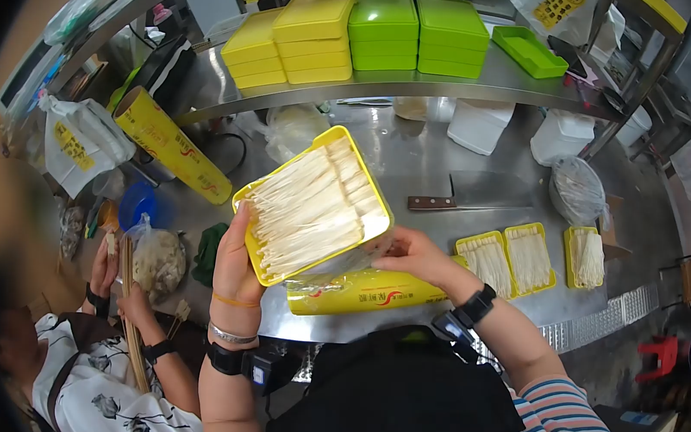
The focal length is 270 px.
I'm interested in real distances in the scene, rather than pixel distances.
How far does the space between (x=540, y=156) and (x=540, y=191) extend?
3.92 inches

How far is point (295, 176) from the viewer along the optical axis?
280mm

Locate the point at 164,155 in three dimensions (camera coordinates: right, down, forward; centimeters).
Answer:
(-40.2, -12.9, 47.2)

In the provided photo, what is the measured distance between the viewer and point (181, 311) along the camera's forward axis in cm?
55.1

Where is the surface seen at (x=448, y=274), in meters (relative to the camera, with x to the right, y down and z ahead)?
(0.145, 0.084, 0.350)

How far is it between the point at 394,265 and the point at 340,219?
15.2cm

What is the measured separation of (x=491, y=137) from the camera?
1.881 feet

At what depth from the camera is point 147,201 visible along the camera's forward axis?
0.751m

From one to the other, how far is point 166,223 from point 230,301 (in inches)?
24.74

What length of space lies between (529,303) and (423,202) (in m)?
0.377

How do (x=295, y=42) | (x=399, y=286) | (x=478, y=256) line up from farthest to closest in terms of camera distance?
(x=478, y=256) → (x=399, y=286) → (x=295, y=42)

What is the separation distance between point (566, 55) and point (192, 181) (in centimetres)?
106.9

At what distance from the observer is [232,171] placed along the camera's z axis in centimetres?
80.0

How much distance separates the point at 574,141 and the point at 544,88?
0.651ft

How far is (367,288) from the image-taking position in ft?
1.605

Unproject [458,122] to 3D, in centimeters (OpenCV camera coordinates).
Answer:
(28.6, -24.2, 60.6)

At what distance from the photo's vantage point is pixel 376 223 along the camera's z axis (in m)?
0.259

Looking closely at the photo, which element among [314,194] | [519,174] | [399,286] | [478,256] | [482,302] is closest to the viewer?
[314,194]

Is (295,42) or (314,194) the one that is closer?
(314,194)

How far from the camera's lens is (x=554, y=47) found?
45.5cm

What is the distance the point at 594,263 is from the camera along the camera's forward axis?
0.428m

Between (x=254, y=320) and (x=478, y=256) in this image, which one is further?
(x=478, y=256)

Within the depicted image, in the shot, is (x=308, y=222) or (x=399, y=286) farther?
(x=399, y=286)
